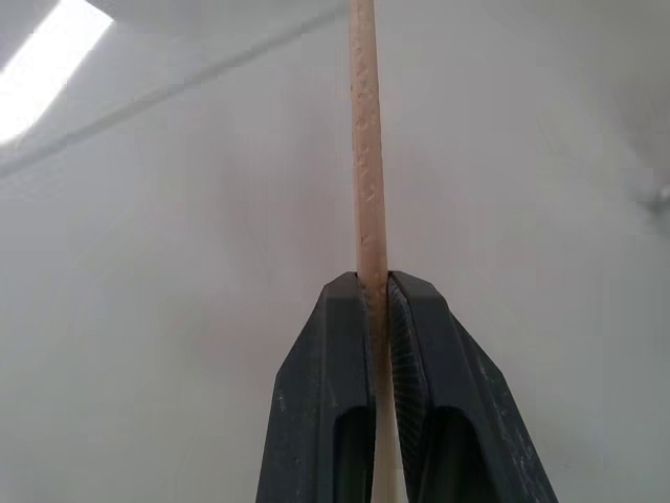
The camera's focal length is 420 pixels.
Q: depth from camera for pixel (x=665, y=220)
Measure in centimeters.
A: Approximately 13.4 cm
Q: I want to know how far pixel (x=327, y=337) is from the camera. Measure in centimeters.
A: Approximately 6.9 cm
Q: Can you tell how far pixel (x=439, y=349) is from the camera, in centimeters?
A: Approximately 6.8 cm
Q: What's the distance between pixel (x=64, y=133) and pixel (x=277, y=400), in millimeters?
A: Approximately 157 mm
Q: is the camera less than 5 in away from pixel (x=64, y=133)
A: Nope
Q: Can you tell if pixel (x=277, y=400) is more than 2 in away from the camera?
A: Yep
